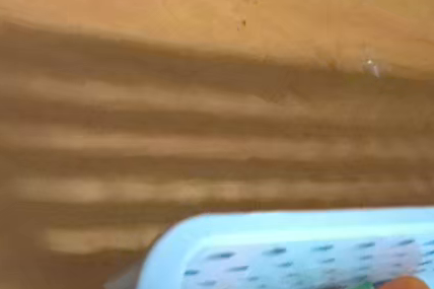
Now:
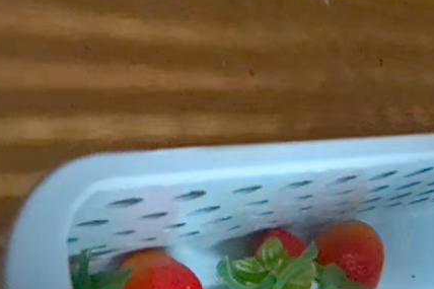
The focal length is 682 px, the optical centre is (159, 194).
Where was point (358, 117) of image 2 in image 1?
[405, 179]
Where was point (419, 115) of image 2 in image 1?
out of view
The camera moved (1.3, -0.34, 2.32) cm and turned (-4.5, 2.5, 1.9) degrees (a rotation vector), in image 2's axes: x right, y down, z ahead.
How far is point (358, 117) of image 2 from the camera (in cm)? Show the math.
Match in image 1: (405, 179)
Lens distortion: small
With the camera's turn undone = (405, 179) rotated by (4.5, -2.5, -1.9) degrees = (372, 118)
Shift in x = 372 − 358 = 14 px
Pixels from centre = 372 − 159 = 213 px
Depth = (focal length × move right − pixels from centre × move ahead) / shift = (682 × 1.3 − 213 × 2.32) / 14 = (886.6 − 494.16) / 14 = 392.44 / 14 = 28.0 cm
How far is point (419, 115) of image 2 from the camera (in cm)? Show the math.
Match in image 1: out of view, so can't triangulate
Estimated depth ≈ 30.7 cm
